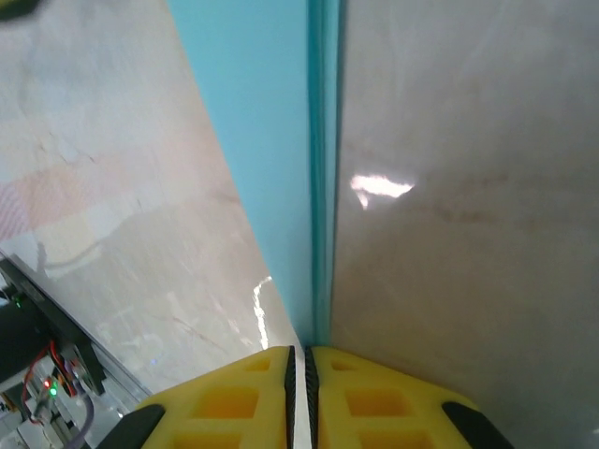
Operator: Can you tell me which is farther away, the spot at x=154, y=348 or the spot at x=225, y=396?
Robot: the spot at x=154, y=348
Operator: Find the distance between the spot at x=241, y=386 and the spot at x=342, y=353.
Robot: 2.5 cm
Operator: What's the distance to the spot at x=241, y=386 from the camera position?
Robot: 7.0 cm
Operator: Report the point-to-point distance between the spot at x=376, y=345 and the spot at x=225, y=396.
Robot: 3.2 cm
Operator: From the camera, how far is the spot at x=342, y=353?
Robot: 8.3 cm
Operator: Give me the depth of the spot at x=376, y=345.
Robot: 7.7 cm
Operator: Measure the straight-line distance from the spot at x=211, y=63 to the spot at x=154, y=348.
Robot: 15.1 cm
